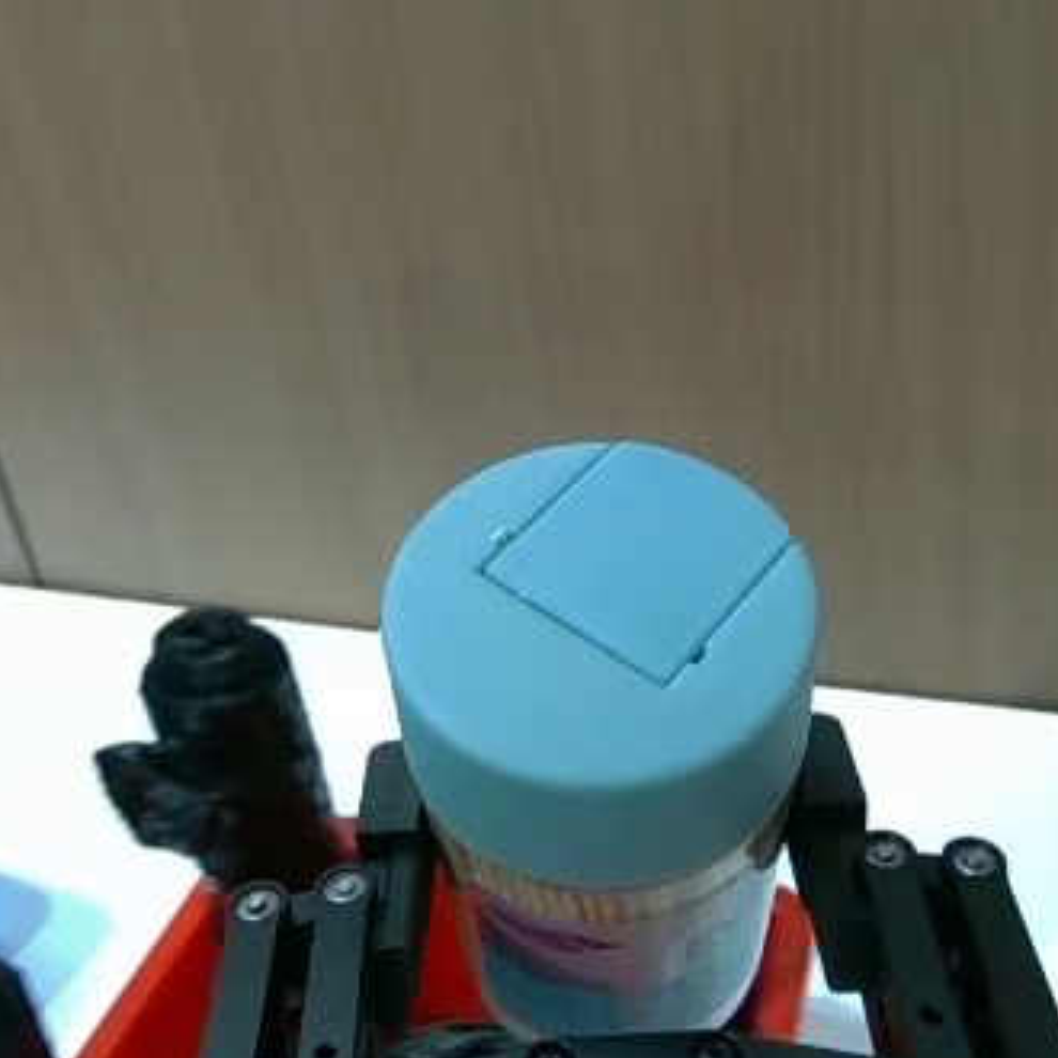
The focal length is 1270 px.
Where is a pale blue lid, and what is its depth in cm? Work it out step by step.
Pixel: (601, 607)
Edges: (601, 444), (601, 886)
Size in the image = 886 - 444 = 442 px
Actual size ≈ 4.7 cm
Depth = focal length · actual size / size in the image = 1270 · 4.7 / 442 = 13.5 cm
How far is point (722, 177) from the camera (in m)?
0.440
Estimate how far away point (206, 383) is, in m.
0.564
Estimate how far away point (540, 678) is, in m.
0.125
